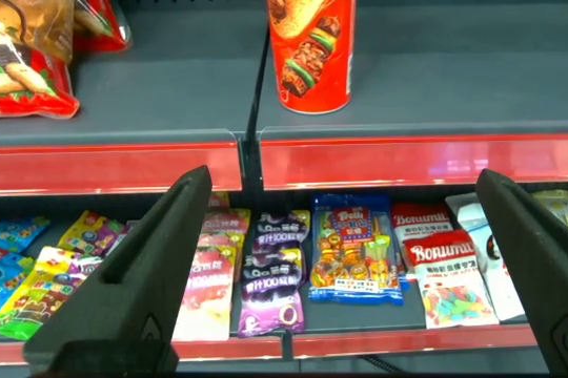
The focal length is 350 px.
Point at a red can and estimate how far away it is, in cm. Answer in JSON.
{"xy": [310, 22], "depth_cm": 24.0}
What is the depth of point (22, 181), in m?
0.28
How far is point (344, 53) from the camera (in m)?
0.26
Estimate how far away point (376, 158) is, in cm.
27.4
